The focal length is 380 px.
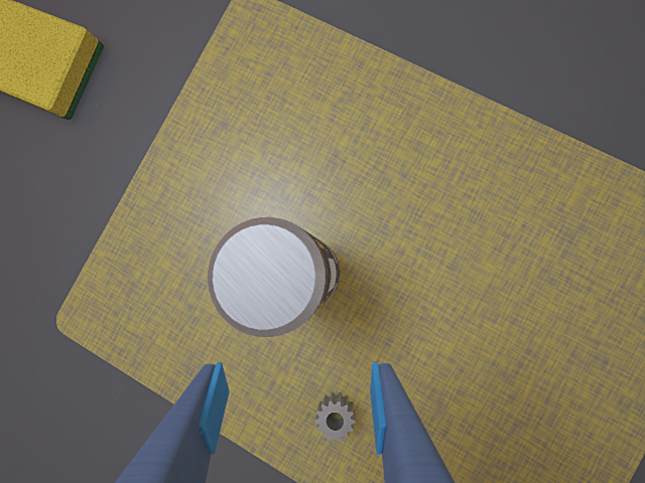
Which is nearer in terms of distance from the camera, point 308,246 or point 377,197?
point 308,246

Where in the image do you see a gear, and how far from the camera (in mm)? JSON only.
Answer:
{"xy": [333, 424], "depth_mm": 276}

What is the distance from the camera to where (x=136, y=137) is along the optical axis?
320 millimetres

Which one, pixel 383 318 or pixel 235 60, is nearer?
pixel 383 318

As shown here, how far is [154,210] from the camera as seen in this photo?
1.021 feet

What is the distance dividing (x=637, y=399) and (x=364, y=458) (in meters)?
0.198

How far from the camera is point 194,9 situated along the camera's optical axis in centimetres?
32.3

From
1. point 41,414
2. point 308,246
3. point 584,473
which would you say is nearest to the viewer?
point 308,246

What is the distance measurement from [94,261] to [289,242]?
9.13 inches

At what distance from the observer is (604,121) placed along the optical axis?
0.285 m

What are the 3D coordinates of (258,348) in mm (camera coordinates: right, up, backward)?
(-50, -84, -295)

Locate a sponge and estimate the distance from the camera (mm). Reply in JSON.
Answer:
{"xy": [44, 58], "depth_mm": 306}

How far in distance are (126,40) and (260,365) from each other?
0.980 ft

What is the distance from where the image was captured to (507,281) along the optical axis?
11.06 inches

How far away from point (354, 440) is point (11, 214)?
342mm

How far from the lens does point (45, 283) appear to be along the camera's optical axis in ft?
1.048

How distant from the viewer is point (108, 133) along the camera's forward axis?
0.323 metres

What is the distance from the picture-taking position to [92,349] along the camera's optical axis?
1.012 feet

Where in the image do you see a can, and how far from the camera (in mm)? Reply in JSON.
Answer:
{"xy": [270, 276], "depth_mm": 162}

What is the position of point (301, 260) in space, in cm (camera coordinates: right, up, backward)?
(-0.9, -0.8, -16.2)
